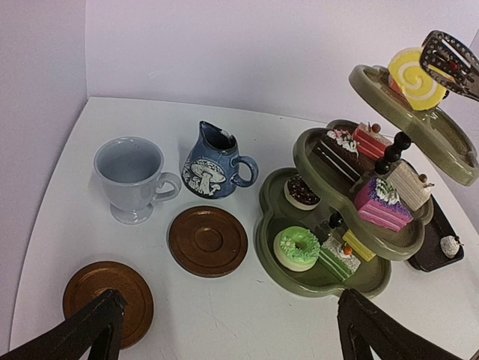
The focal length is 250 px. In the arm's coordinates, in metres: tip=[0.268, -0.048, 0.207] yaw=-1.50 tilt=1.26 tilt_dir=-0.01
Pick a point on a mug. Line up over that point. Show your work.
Mug: at (129, 163)
Spot straight below the gripper: (184, 354)
Gap right in the image ≈ -0.108 m
Gap up in the image ≈ 0.218 m
Image right, in the arm's axes = (cos(yaw), sin(yaw)) = (cos(-1.50), sin(-1.50)) = (0.071, -0.997)
Image up, in the arm's axes = (-sin(yaw), cos(yaw)) = (0.997, 0.071)
Move = gap right · image right + gap up · image up = -0.108 · (0.071, -0.997) + 0.218 · (0.997, 0.071) = (0.210, 0.123) m
New position = tip + move = (0.268, -0.048) + (0.210, 0.123) = (0.478, 0.075) m
Length of the move = √(0.210² + 0.123²) = 0.243 m
Lined up before the move (within 0.02 m)? 0.243 ≥ 0.02, so no
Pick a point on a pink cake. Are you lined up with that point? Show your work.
Pink cake: at (378, 205)
Spot straight below the gripper: (184, 354)
Gap right in the image ≈ 0.178 m
Gap up in the image ≈ 0.125 m
Image right, in the arm's axes = (cos(yaw), sin(yaw)) = (cos(-1.50), sin(-1.50)) = (0.071, -0.997)
Image up, in the arm's axes = (-sin(yaw), cos(yaw)) = (0.997, 0.071)
Move = gap right · image right + gap up · image up = 0.178 · (0.071, -0.997) + 0.125 · (0.997, 0.071) = (0.137, -0.169) m
New position = tip + move = (0.268, -0.048) + (0.137, -0.169) = (0.405, -0.217) m
Length of the move = √(0.137² + (-0.169)²) = 0.218 m
Lined up (within 0.02 m)? 0.218 ≥ 0.02, so no
